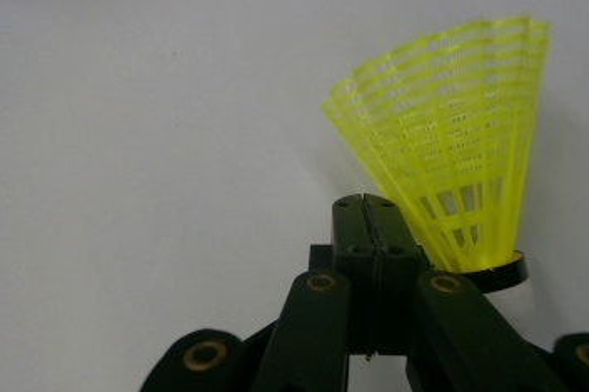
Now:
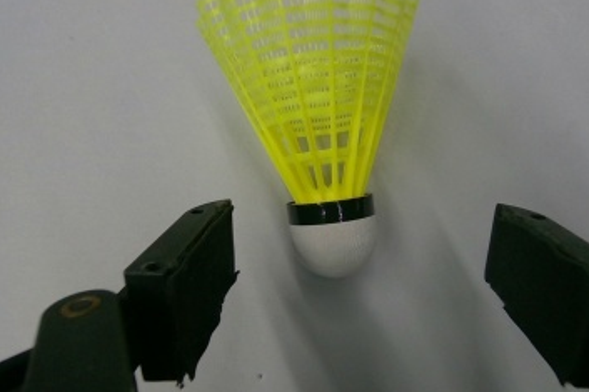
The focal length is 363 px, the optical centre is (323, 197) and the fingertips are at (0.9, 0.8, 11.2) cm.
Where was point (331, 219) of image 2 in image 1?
[493, 287]
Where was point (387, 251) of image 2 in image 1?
[548, 314]
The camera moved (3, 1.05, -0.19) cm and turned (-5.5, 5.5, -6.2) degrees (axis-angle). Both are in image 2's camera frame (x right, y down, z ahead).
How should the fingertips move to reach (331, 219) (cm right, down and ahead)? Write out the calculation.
Same point in image 1: (493, 287)
Lens distortion: small
Without the rotation = (493, 287) rotated by (5.5, -5.5, 6.2) degrees = (441, 263)
Shift in x = 441 − 331 = 110 px
Pixels from centre = 441 − 323 = 118 px
Depth = (focal length × move right − pixels from centre × move ahead) / shift = (363 × 3 − 118 × (-0.19)) / 110 = (1089 − (-22.42)) / 110 = 1111.42 / 110 = 10.1 cm
Right of the camera = (x − centre x) × depth / focal length = (331 − 323) × 10.1 / 363 = 0.2 cm
Down from the camera = (y − centre y) × depth / focal length = (219 − 197) × 10.1 / 363 = 0.6 cm
Offset = (right, down, depth) − fingertips = (0.2, 0.6, 10.1) − (0.9, 0.8, 11.2) = (-0.7, -0.2, -1.1) cm
Would the fingertips close on that exact spot? yes
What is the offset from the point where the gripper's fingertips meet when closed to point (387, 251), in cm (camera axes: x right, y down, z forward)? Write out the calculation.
Same point in image 1: (548, 314)
Lens distortion: small
Without the rotation = (548, 314) rotated by (5.5, -5.5, 6.2) degrees = (486, 292)
Shift in x = 486 − 387 = 99 px
Pixels from centre = 486 − 323 = 163 px
Depth = (focal length × move right − pixels from centre × move ahead) / shift = (363 × 3 − 163 × (-0.19)) / 99 = (1089 − (-30.97)) / 99 = 1119.97 / 99 = 11.3 cm
Right of the camera = (x − centre x) × depth / focal length = (387 − 323) × 11.3 / 363 = 2.0 cm
Down from the camera = (y − centre y) × depth / focal length = (251 − 197) × 11.3 / 363 = 1.7 cm
Offset = (right, down, depth) − fingertips = (2.0, 1.7, 11.3) − (0.9, 0.8, 11.2) = (1.1, 0.9, 0.1) cm
Would the fingertips close on that exact spot? yes
